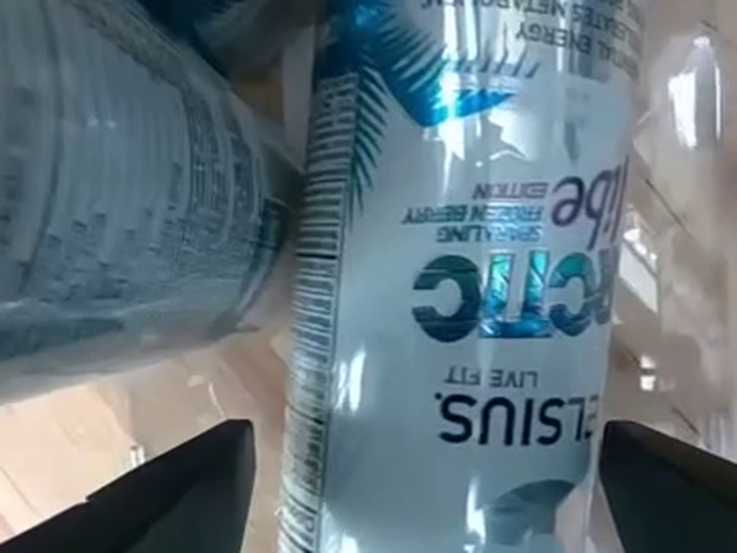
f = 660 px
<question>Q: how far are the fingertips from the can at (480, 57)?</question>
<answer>0.061m</answer>
